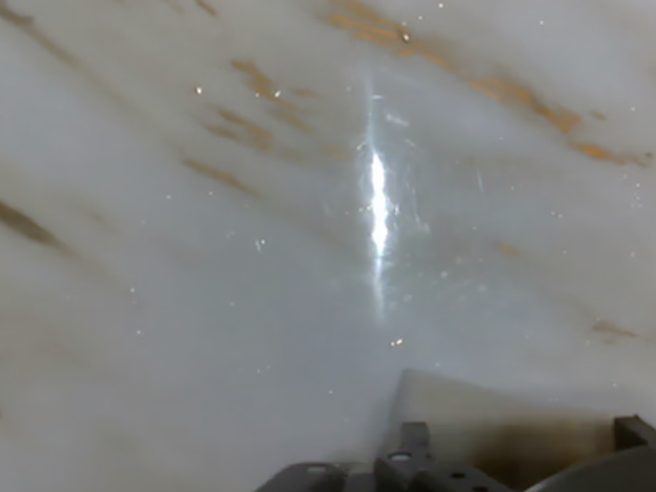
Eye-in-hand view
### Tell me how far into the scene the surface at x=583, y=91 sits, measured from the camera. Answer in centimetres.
The surface at x=583, y=91 sits about 26.2 cm away.

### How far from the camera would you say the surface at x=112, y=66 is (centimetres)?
Approximately 28.1 cm.

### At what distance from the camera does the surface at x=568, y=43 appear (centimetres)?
Looks like 26.4 cm.

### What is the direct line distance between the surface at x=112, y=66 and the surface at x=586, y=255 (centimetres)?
18.4 cm

